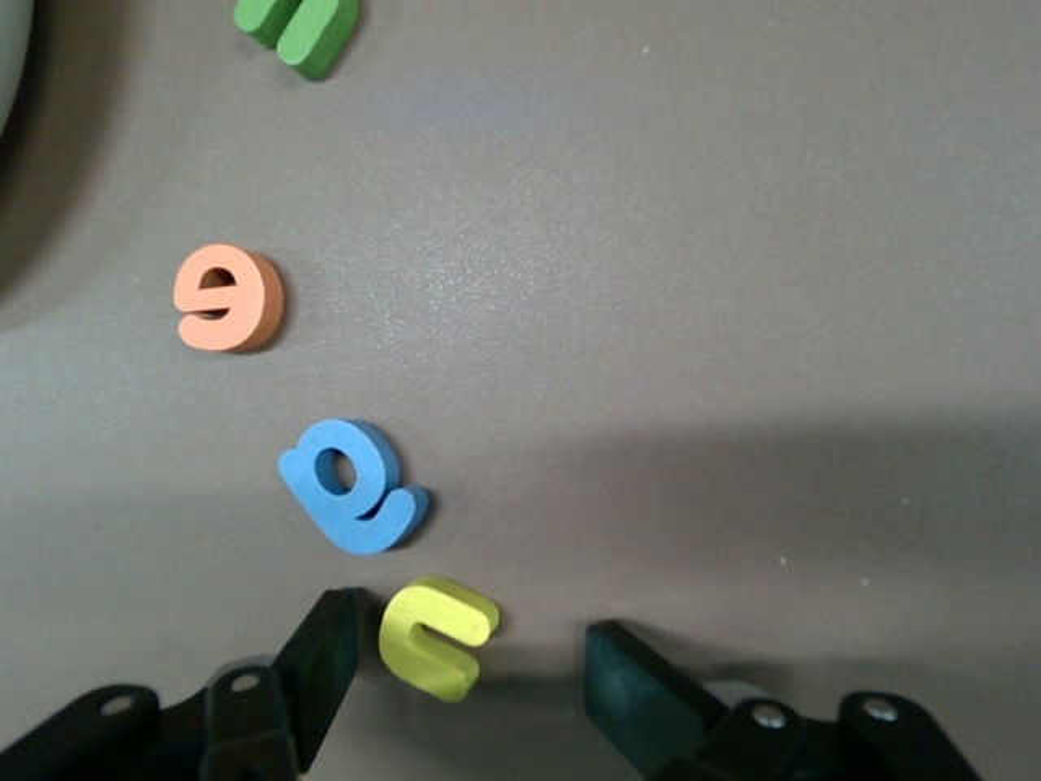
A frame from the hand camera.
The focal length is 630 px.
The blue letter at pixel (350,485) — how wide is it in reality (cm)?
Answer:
About 3.4cm
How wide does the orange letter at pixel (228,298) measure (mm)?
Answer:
About 28mm
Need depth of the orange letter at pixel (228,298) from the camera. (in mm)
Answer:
About 150mm
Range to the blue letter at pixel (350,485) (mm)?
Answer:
About 153mm
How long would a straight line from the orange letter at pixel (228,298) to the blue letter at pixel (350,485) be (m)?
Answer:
About 0.054m
